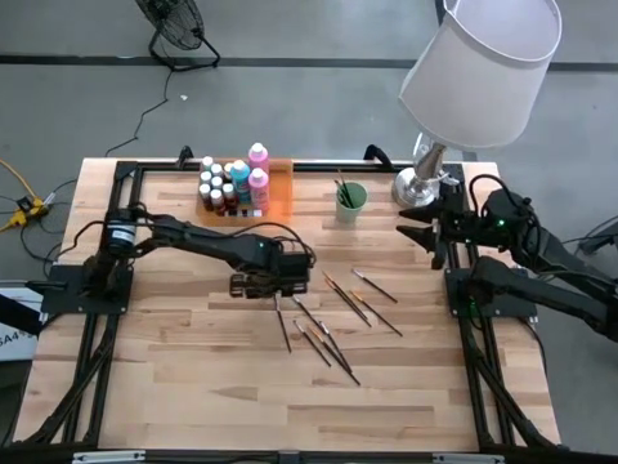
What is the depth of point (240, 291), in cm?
96.0
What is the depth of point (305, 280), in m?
0.946
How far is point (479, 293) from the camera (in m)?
0.929
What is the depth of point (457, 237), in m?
0.800
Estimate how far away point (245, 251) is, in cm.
78.1
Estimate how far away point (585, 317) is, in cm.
83.1
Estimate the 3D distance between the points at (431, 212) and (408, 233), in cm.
6.8
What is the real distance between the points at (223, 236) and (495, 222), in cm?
49.2
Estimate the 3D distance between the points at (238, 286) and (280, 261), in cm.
16.8
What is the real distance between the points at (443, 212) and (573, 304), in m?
0.329
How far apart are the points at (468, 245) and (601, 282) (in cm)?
23.4
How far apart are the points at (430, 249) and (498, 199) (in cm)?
15.7
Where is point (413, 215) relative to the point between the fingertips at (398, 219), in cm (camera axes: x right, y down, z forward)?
3.4, -0.8, 0.6
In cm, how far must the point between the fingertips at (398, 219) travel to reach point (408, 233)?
3.9
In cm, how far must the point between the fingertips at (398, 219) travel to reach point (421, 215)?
5.0
